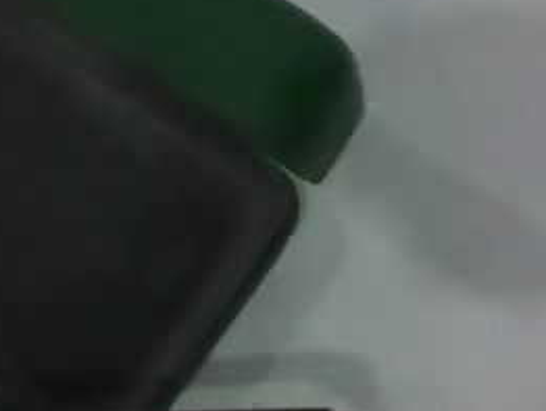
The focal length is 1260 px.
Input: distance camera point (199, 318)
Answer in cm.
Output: 23.2 cm.
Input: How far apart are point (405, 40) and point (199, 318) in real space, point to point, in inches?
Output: 3.0 in.
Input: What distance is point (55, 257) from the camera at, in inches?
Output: 9.2 in.
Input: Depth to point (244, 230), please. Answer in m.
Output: 0.237 m.
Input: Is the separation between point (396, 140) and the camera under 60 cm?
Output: Yes.
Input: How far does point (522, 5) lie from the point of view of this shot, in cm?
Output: 26.9 cm.
